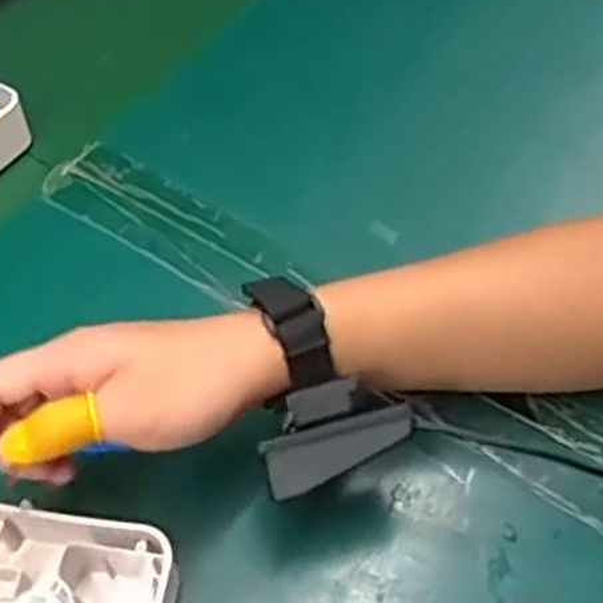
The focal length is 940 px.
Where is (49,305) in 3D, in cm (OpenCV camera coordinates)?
(-14.3, 0.2, 53.7)

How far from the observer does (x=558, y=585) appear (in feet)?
1.52

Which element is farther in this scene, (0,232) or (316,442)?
(0,232)

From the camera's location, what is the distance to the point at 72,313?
529 millimetres

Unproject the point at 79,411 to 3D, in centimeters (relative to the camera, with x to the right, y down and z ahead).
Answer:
(-9.3, 4.5, 39.9)

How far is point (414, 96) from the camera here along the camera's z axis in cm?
66.8

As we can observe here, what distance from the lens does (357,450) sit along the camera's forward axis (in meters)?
0.43

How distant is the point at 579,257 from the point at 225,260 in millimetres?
213

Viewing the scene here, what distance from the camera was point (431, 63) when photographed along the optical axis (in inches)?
26.44

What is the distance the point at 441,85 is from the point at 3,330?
34.5 centimetres

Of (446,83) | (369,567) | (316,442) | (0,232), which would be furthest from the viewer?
(446,83)

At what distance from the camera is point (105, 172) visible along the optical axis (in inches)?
23.72

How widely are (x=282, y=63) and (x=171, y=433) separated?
350 mm

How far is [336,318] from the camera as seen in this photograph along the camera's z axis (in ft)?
1.48

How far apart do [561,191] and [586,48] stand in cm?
11.3

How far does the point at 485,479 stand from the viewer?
1.609 feet

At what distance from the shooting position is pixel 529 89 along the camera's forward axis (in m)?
0.66

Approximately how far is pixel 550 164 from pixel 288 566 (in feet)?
1.11

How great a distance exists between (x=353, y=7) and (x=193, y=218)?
0.21m

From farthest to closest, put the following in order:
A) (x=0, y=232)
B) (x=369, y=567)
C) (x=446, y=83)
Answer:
(x=446, y=83) → (x=0, y=232) → (x=369, y=567)

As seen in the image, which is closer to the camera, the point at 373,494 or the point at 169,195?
the point at 373,494

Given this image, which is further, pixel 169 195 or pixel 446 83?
pixel 446 83

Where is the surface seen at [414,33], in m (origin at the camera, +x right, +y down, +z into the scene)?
(0.083, -0.196, 0.676)
